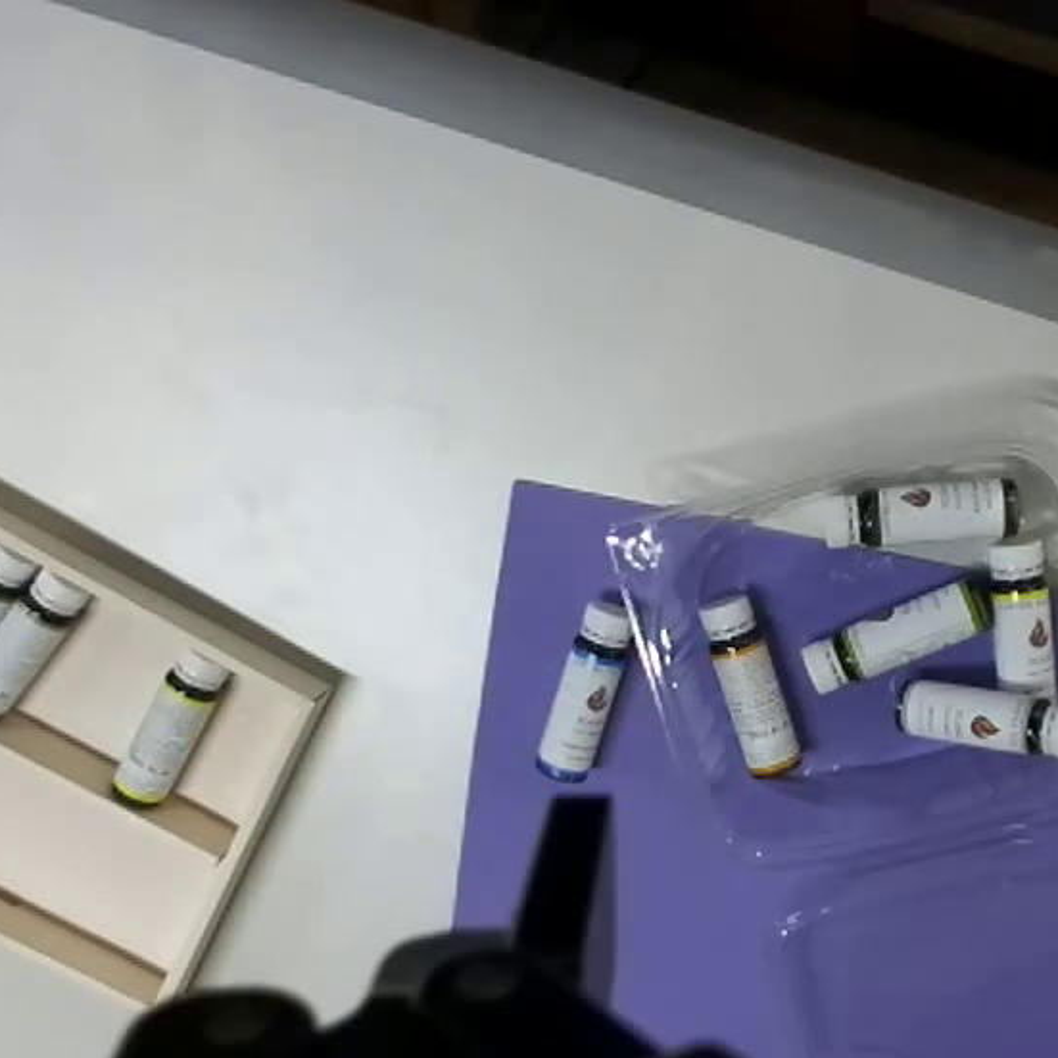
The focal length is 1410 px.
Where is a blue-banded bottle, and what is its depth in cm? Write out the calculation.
Position in the image: (588, 694)
Edges: (561, 779), (614, 600)
Span in pixels = √((614 - 561)² + (779 - 600)²) = 187 px
Physical span ≈ 8.2 cm
Depth = focal length · physical span / span in pixels = 1410 · 8.2 / 187 = 61.8 cm
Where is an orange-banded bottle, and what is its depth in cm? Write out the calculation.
Position in the image: (753, 688)
Edges: (721, 597), (779, 774)
Span in pixels = √((779 - 721)² + (774 - 597)²) = 186 px
Physical span ≈ 8.0 cm
Depth = focal length · physical span / span in pixels = 1410 · 8.0 / 186 = 60.6 cm
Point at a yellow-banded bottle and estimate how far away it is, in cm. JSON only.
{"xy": [171, 728], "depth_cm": 61.5}
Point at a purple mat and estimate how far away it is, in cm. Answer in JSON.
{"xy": [688, 922], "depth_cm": 65.0}
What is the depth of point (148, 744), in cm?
61.8
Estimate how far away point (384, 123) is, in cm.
56.1
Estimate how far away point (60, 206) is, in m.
0.578
